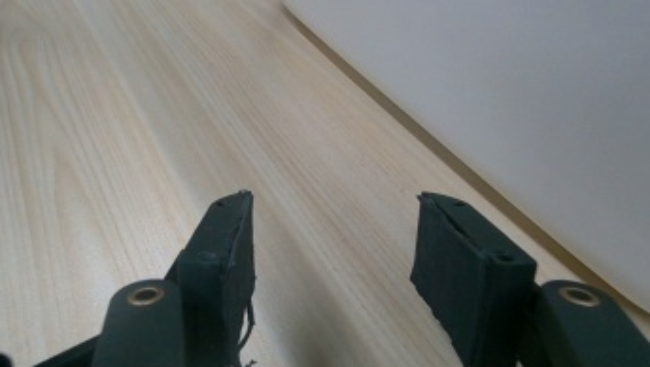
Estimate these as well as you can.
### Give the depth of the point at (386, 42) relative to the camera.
Approximately 15.3 cm.

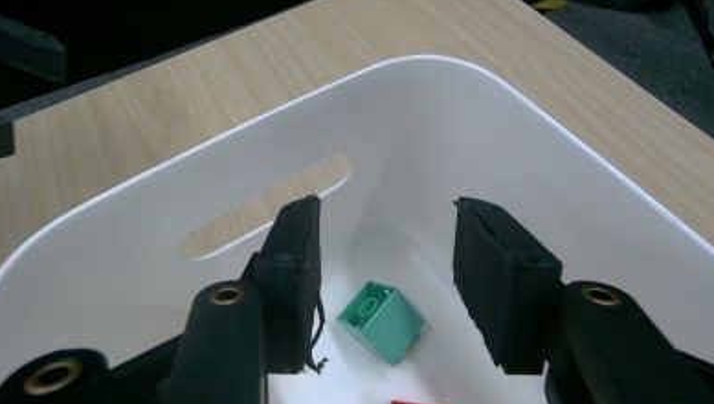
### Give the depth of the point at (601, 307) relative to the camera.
Approximately 6.4 cm.

